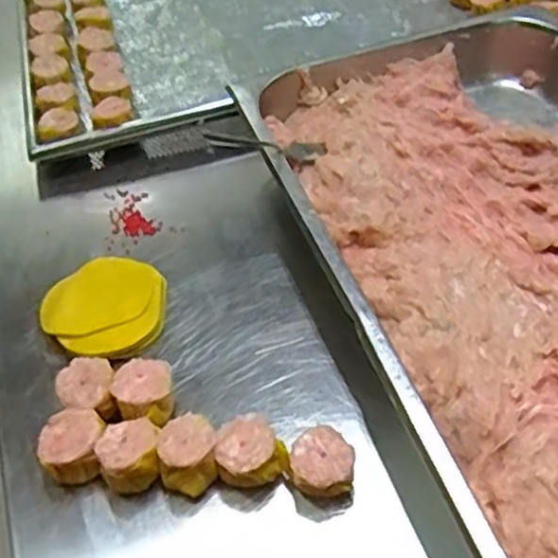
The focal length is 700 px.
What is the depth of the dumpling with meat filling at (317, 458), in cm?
41.8
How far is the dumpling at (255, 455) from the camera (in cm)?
42.6
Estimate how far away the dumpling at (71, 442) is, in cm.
42.9
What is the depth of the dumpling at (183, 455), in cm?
42.4
